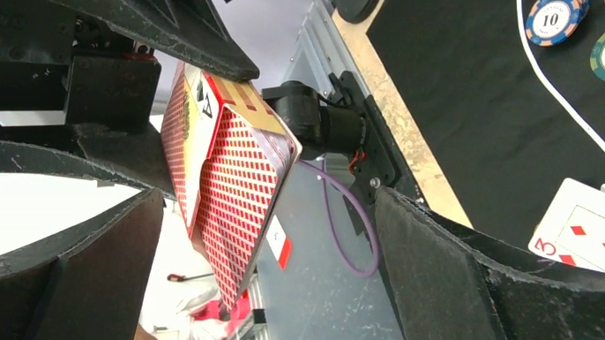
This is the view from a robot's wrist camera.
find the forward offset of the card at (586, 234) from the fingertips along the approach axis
2.2 inches.
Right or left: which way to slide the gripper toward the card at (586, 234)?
Right.
